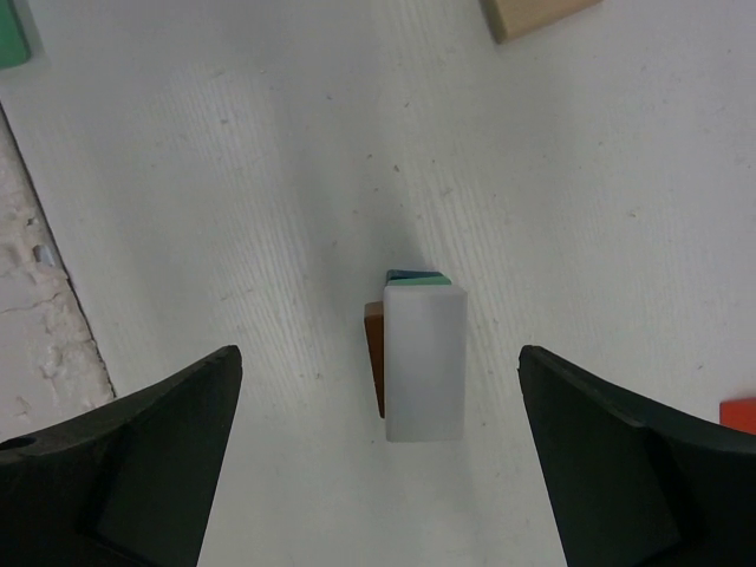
Please estimate the fingertips' distance from the green block @ (21, 53). (Unit: meters) Just the number.
Answer: 0.239
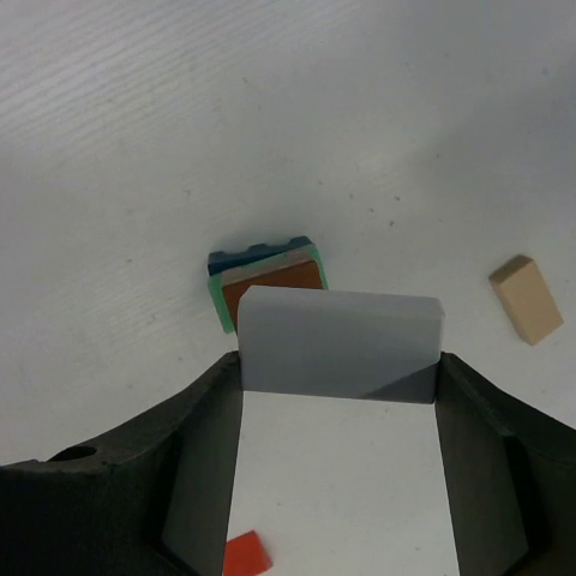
Please estimate the fingertips' distance from the small red block. (Unit: meters) Just the number.
Answer: 0.255
